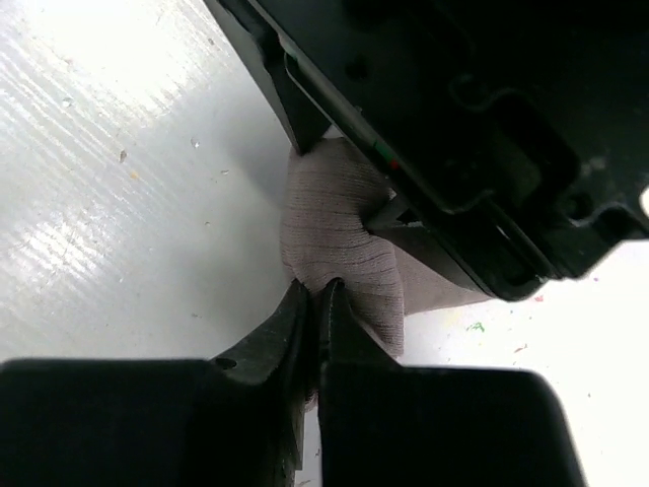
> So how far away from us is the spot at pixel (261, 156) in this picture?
approximately 150 mm
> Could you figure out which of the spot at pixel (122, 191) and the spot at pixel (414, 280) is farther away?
the spot at pixel (414, 280)
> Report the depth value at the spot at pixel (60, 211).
approximately 130 mm
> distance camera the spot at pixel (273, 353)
approximately 81 mm
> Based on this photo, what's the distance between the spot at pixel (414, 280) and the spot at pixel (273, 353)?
approximately 94 mm
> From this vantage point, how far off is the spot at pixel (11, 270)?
approximately 127 mm
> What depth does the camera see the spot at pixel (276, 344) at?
approximately 87 mm
